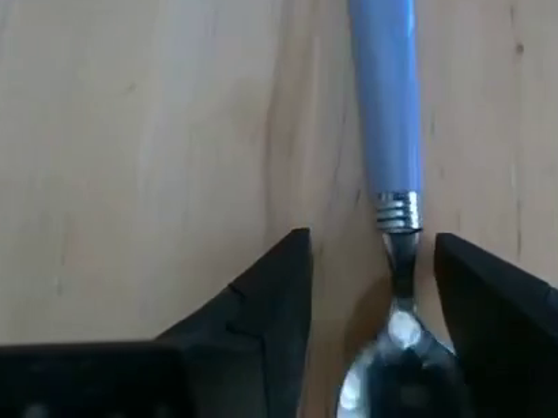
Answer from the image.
Prompt: Need depth of the silver-headed spoon from the camera.
Response: 99 mm

Prompt: To get the tool pointing straight at the silver-headed spoon, which way do I go and by how much?
Response: Right: 4 mm, down: 23 mm

